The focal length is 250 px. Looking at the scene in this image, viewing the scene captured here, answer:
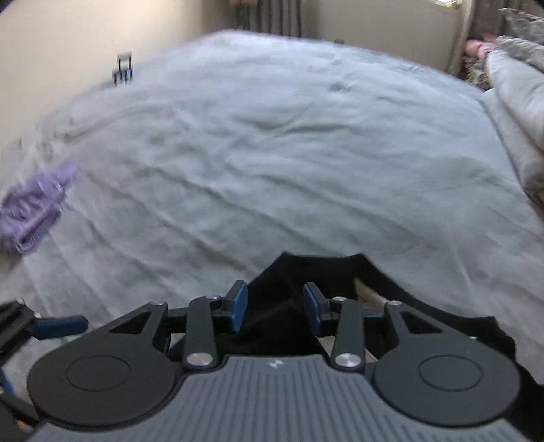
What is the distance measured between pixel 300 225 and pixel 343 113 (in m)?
0.290

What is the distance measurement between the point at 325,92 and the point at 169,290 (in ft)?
1.652

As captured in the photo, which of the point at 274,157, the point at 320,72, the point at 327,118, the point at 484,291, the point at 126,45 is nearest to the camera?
the point at 484,291

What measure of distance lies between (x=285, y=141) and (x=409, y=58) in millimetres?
1994

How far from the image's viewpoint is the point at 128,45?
4.015 feet

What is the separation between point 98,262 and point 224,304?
211 mm

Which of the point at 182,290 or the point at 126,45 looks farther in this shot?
the point at 126,45

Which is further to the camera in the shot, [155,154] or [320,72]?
[320,72]

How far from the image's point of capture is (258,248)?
0.772ft

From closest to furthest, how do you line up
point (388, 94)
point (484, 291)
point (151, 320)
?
point (151, 320) → point (484, 291) → point (388, 94)

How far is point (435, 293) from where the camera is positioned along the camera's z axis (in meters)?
0.193

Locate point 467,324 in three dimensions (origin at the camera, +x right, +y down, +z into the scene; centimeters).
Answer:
(17.2, 8.8, 16.3)

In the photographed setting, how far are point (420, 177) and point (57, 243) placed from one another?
49.6 centimetres

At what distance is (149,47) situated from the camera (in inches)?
54.04

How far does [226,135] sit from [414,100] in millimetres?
477

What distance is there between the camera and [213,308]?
0.095 metres

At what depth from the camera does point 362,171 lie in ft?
1.012

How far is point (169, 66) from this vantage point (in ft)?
2.573

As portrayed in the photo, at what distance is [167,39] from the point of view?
1456 millimetres

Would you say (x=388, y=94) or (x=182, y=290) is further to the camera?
(x=388, y=94)

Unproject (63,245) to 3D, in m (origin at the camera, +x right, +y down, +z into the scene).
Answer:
(-0.268, 0.025, 0.239)

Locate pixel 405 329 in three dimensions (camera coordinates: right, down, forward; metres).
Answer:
(0.041, 0.032, 0.066)

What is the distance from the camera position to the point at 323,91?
19.65 inches
